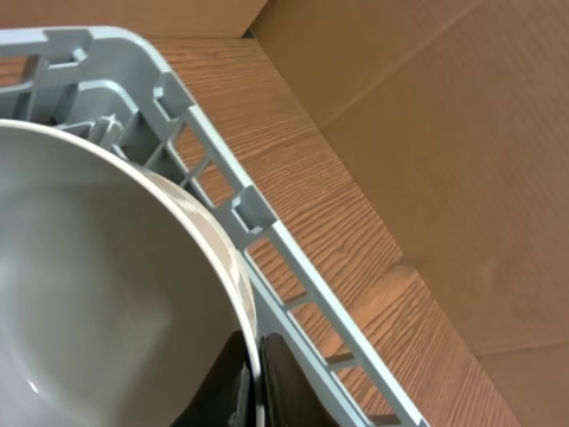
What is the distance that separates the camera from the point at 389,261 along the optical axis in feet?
1.652

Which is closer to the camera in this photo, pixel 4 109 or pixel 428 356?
pixel 4 109

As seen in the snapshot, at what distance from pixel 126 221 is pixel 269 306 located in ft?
0.569

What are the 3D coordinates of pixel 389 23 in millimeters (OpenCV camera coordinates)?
(119, -218, 447)

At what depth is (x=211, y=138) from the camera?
249 millimetres

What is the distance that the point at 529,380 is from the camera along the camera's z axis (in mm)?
511

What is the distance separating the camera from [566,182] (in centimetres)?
41.4

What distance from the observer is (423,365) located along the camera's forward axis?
1.480ft

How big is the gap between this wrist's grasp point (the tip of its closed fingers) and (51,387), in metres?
0.083

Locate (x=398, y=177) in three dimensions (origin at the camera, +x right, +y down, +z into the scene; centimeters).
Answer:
(14.6, -4.7, 50.7)

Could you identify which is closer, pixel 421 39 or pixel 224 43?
pixel 421 39

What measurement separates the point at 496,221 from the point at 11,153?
0.485 meters

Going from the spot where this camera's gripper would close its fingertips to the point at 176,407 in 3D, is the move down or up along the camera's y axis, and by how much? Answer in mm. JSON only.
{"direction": "down", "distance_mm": 31}

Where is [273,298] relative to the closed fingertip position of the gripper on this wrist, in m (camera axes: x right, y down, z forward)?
(-0.001, 0.026, 0.181)

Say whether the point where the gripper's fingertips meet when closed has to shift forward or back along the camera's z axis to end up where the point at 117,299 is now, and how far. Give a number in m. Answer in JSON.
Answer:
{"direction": "forward", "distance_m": 0.037}

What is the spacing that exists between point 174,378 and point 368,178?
1.447 feet

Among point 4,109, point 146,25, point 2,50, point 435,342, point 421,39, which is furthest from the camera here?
point 435,342

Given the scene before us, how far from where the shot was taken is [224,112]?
43.1cm

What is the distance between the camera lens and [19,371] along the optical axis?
12.2 centimetres

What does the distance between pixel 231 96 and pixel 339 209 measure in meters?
0.190

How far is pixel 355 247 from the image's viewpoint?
47.1cm

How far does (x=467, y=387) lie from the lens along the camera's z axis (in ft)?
1.597

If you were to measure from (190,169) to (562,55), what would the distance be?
1.189 ft

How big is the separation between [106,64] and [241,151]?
18.7 centimetres

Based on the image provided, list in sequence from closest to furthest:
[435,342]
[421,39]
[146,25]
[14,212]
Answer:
[14,212] < [146,25] < [421,39] < [435,342]

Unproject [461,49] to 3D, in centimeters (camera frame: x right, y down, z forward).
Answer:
(18.6, -17.4, 41.8)

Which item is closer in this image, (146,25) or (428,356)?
(146,25)
